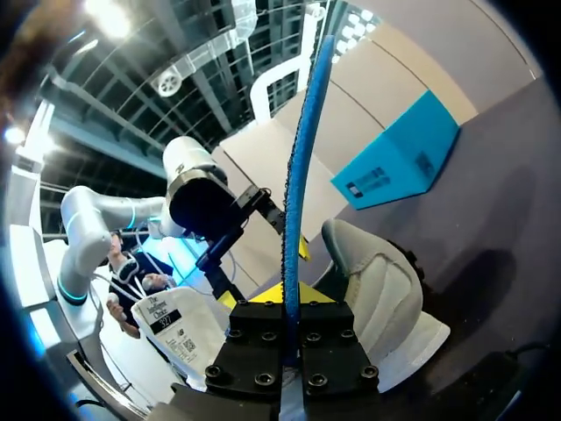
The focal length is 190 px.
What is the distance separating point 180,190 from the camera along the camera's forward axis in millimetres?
165

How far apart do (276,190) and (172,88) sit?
4.312 meters

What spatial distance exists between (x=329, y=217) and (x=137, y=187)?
19.632 feet

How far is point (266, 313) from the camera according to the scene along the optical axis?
72 millimetres

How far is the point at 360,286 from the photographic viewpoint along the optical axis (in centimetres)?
9.6

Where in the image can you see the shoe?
(382,295)

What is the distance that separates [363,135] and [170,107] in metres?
4.889

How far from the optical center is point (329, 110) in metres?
1.741

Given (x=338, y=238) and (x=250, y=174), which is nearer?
(x=338, y=238)

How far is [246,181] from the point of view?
1589mm

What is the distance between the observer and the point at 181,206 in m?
0.174

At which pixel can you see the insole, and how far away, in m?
(303,166), 0.080 m

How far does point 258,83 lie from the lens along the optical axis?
13.440ft

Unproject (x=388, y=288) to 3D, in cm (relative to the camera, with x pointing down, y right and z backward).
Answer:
(4.3, 5.7, -9.4)

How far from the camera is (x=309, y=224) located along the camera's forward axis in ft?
5.302

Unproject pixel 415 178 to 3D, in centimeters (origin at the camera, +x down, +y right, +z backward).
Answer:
(-7.1, 23.2, -29.0)

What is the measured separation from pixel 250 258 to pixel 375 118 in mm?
1960

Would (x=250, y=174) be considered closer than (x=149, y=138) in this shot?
Yes
